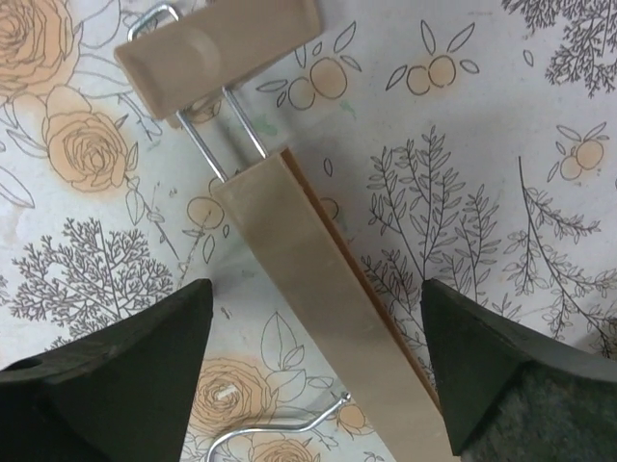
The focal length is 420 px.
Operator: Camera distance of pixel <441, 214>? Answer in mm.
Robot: 148
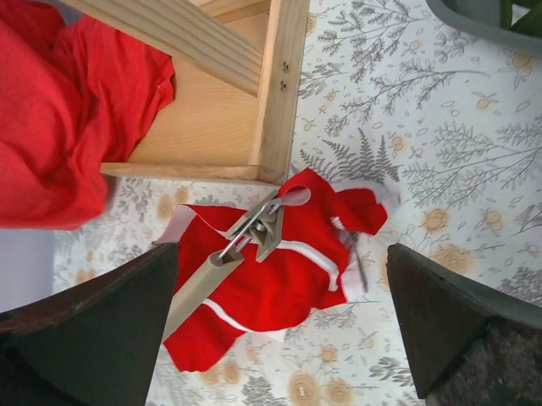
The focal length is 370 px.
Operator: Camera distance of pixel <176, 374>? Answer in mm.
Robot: 512
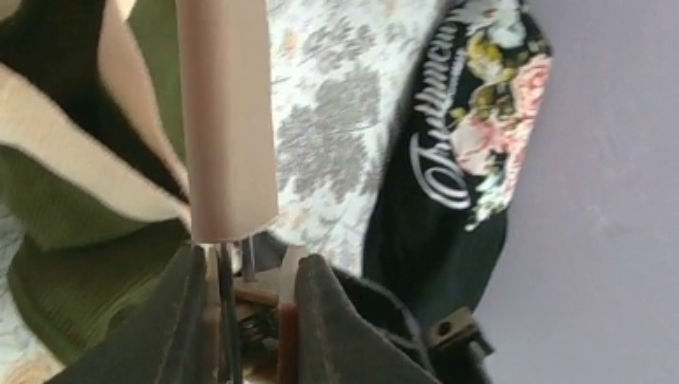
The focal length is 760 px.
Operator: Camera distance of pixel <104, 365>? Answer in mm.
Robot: 87
